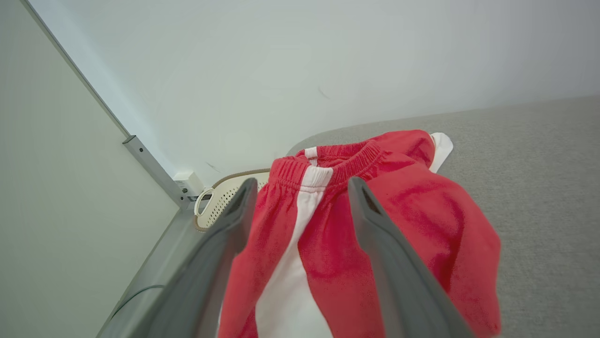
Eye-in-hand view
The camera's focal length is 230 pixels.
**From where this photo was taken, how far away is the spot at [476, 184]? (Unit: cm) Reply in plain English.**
The z-distance from the camera to the spot at [476, 184] is 22.0 centimeters.

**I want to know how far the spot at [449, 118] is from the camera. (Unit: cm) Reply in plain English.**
The camera is separated from the spot at [449, 118] by 34.3 centimeters.

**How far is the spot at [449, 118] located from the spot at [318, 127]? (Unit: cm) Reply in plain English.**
Measured in 3D, the distance from the spot at [449, 118] to the spot at [318, 127] is 29.9 centimeters.

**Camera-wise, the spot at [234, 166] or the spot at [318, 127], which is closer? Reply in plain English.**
The spot at [234, 166] and the spot at [318, 127] differ in depth, and the closer of them is the spot at [318, 127].

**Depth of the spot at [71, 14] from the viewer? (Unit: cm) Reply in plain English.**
The estimated depth of the spot at [71, 14] from the camera is 51.8 centimeters.

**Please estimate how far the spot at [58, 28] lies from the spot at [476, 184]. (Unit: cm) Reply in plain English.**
The estimated distance from the spot at [476, 184] to the spot at [58, 28] is 83.5 centimeters.

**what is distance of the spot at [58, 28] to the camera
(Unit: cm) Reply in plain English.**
Judging by eye, the spot at [58, 28] is 47.3 centimeters from the camera.

